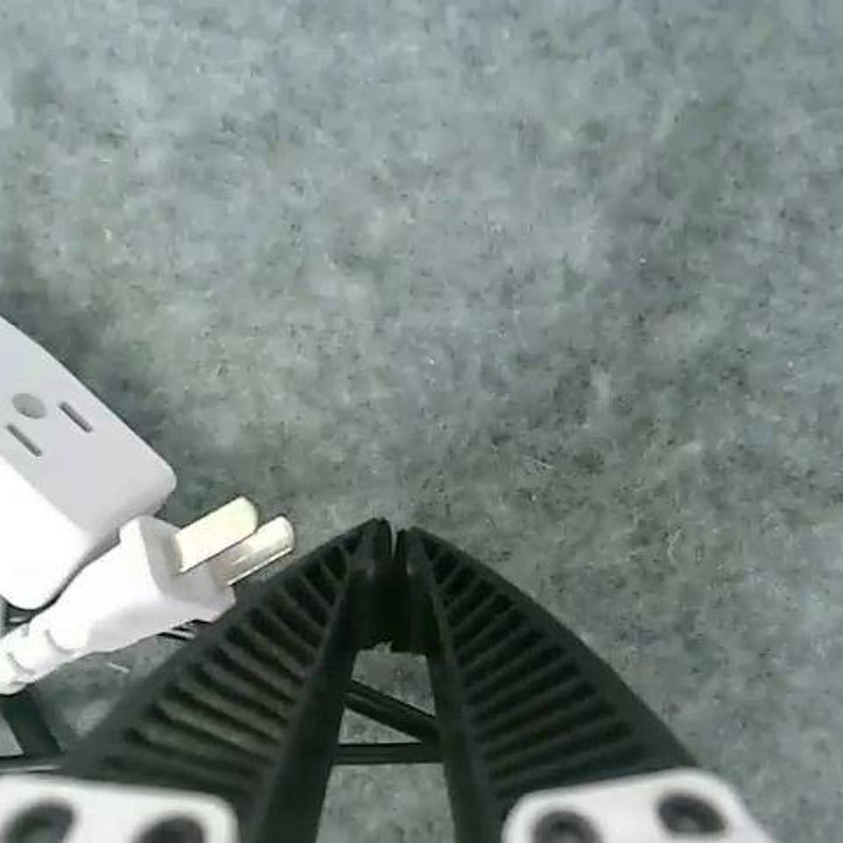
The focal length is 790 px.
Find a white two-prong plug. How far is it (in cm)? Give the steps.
Location: (164, 568)
Opposite edges: (17, 627), (290, 526)
Apparent span = sqrt((290 - 17)**2 + (627 - 526)**2) = 291 px
Physical span ~ 4.7 cm
Depth = focal length * physical span / apparent span = 790 * 4.7 / 291 = 12.8 cm
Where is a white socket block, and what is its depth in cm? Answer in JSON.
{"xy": [4, 448], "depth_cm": 12.4}
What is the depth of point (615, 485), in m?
0.155
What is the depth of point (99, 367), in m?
0.152
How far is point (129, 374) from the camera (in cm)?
15.2
